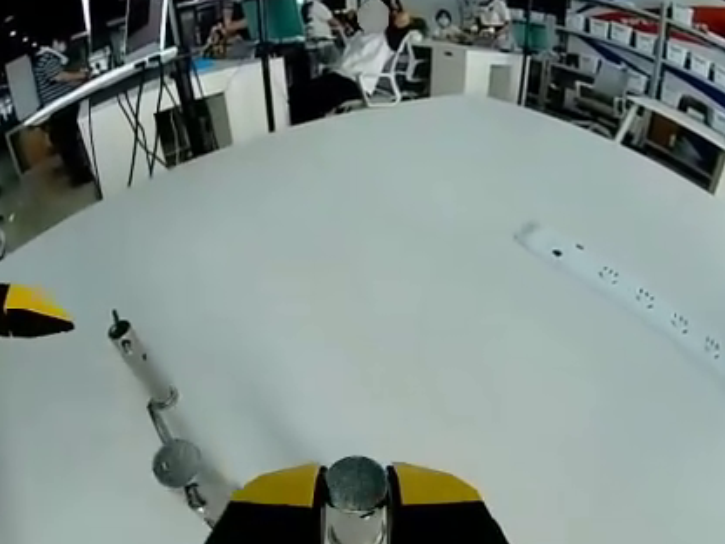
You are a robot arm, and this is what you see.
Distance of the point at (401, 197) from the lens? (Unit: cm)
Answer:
around 38.4 cm
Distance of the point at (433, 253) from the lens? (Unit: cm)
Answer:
around 30.5 cm
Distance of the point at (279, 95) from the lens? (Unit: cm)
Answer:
around 182.5 cm
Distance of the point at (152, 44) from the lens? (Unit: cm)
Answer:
around 45.2 cm
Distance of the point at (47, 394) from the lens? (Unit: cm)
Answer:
around 18.3 cm
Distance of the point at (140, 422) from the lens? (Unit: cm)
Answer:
around 17.7 cm
